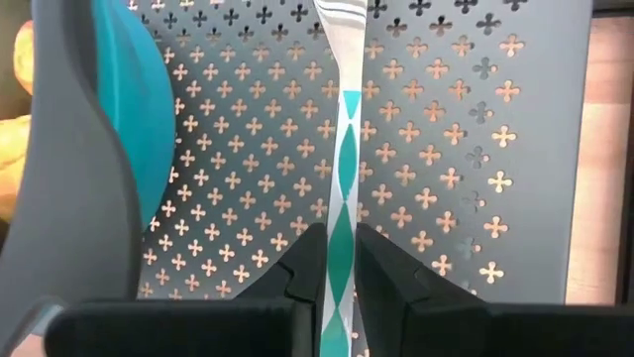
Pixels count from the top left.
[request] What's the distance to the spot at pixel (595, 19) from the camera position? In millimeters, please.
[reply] Maybe 236 mm.
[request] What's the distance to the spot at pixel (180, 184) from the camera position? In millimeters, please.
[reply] Maybe 156 mm.
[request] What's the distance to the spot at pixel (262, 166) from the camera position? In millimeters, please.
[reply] Maybe 145 mm.
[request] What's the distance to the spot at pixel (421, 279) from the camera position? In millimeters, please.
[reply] Maybe 69 mm.
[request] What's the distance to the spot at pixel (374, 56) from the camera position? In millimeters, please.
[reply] Maybe 133 mm.
